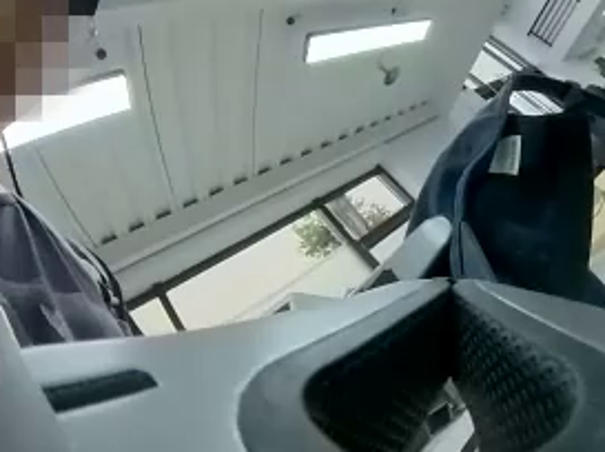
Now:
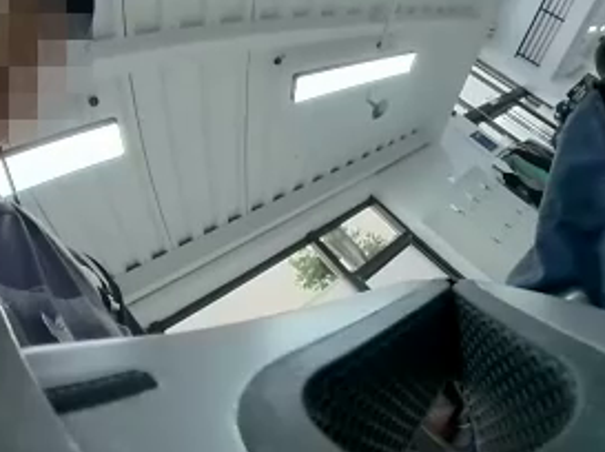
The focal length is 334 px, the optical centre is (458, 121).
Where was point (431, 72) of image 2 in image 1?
[444, 41]
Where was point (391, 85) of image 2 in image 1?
[404, 52]
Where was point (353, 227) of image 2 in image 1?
[358, 196]
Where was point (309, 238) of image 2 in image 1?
[314, 204]
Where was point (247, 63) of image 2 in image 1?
[259, 21]
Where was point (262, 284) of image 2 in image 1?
[265, 249]
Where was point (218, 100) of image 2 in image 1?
[228, 59]
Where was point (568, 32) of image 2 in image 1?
[583, 13]
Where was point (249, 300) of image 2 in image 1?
[251, 264]
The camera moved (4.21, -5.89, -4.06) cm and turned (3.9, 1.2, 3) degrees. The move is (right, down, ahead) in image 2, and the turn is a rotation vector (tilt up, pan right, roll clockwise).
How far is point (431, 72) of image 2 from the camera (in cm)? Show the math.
In image 1: (444, 41)
Lens distortion: small
With the camera's turn undone = (444, 41) rotated by (-3.9, -1.2, -3) degrees = (434, 66)
Shift in y = 66 − 72 = -6 px, too small to triangulate
Estimated depth ≈ 388.0 cm
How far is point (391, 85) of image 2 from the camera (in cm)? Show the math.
In image 1: (404, 52)
Lens distortion: small
With the camera's turn undone = (404, 52) rotated by (-3.9, -1.2, -3) degrees = (395, 78)
Shift in y = 78 − 85 = -7 px, too small to triangulate
Estimated depth ≈ 342.0 cm
